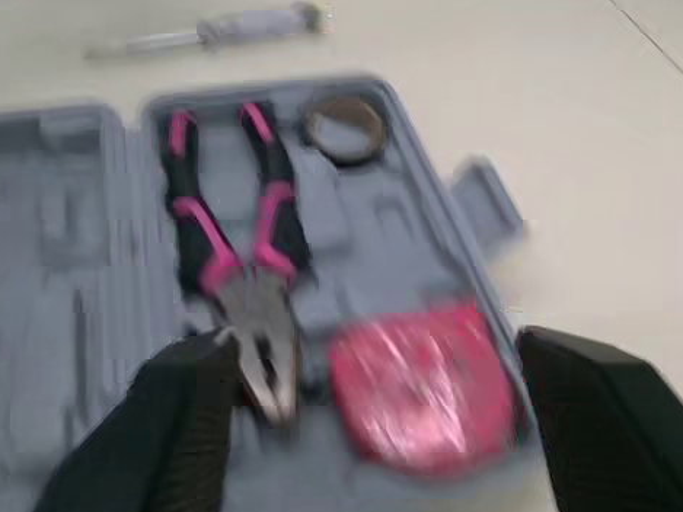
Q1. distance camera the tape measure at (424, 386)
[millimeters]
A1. 183 mm

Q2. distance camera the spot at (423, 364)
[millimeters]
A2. 188 mm

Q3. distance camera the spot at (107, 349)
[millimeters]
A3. 187 mm

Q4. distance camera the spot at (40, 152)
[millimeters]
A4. 256 mm

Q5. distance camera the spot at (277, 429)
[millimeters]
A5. 184 mm

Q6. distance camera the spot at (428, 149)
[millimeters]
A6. 290 mm

